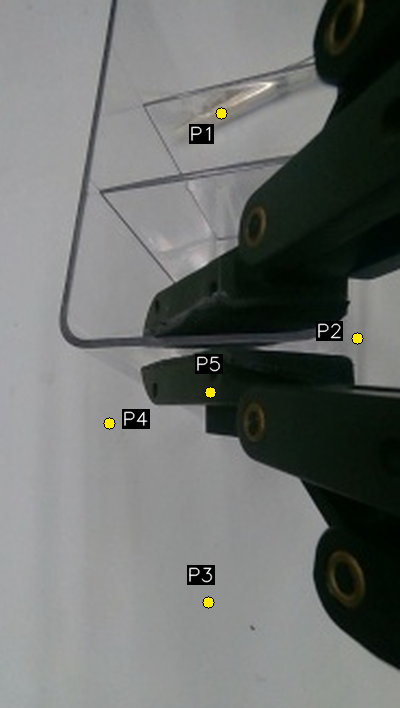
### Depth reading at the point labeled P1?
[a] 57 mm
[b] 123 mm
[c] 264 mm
[c]

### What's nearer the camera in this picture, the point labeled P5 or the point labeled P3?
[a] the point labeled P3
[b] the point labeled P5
[b]

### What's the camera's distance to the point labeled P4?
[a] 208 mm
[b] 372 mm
[a]

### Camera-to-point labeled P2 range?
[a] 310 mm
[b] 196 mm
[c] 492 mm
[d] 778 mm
[b]

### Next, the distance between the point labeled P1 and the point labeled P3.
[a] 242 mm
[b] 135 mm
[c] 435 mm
[a]

